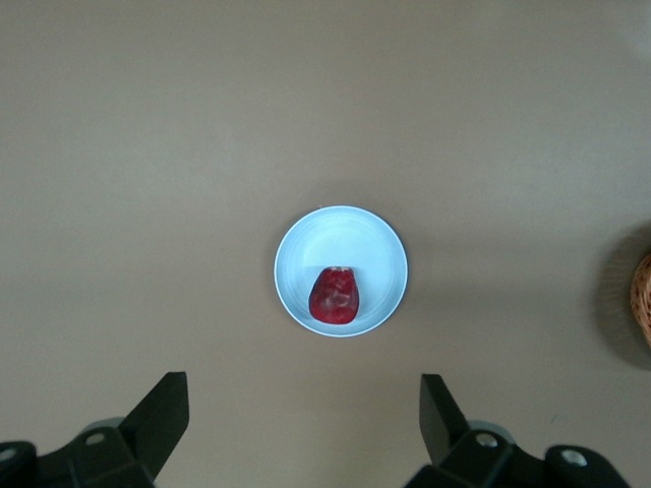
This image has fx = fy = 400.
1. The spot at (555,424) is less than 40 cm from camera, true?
Nope.
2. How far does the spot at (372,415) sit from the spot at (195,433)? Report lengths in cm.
~29.5 cm.
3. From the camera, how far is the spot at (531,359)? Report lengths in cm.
~63.3 cm.
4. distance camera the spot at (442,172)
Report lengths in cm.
~59.8 cm.
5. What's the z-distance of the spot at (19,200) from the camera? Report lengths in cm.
~60.4 cm.
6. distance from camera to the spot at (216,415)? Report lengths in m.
~0.646 m.
